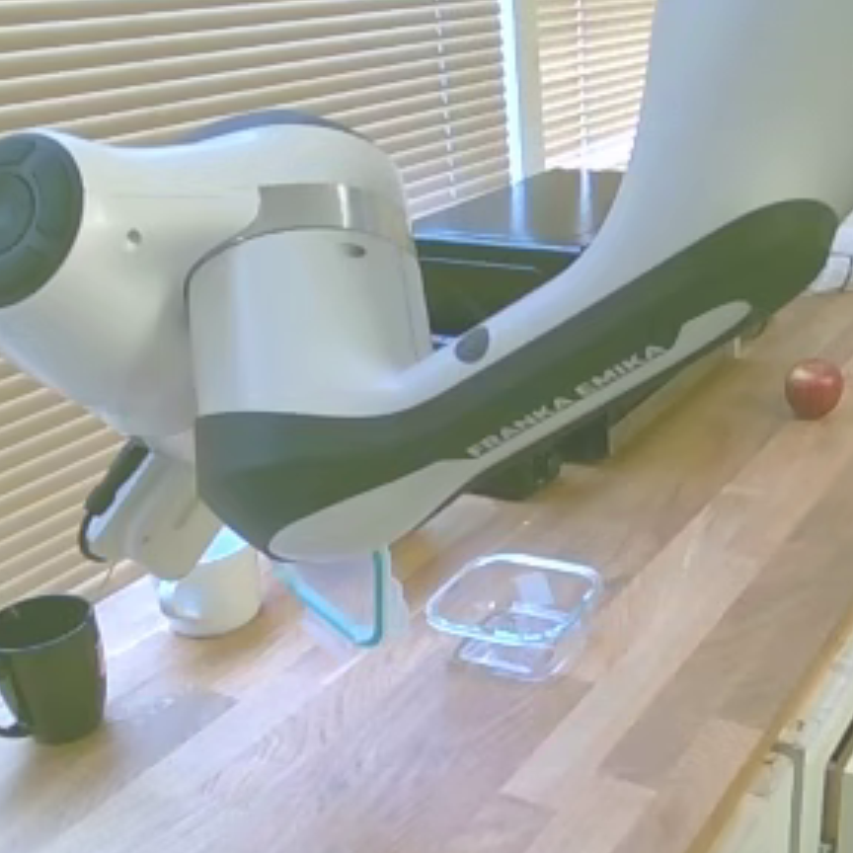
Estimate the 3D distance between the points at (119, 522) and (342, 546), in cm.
18.8
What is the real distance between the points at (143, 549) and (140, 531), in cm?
1.5
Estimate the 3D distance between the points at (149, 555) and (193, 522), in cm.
3.2
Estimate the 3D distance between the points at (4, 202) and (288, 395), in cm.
12.6
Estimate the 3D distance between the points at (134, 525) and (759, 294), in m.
0.348
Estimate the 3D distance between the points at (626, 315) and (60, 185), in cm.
21.2
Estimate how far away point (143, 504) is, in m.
0.586
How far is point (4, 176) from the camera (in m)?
0.430
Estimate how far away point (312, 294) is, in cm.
43.8
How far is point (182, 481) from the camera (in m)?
0.596
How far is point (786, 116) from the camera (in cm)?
35.4
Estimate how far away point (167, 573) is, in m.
0.636
